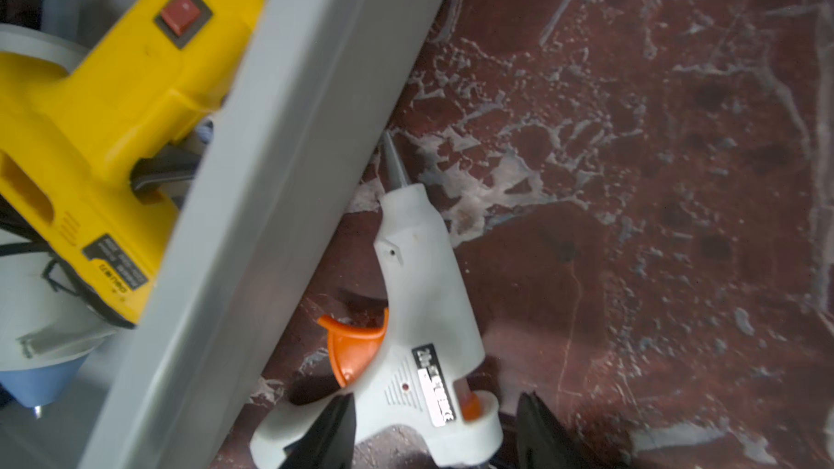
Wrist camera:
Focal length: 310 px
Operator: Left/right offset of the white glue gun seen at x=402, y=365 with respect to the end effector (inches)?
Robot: left 0.5 inches
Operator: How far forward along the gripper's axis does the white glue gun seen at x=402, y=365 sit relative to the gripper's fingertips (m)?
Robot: 0.026 metres
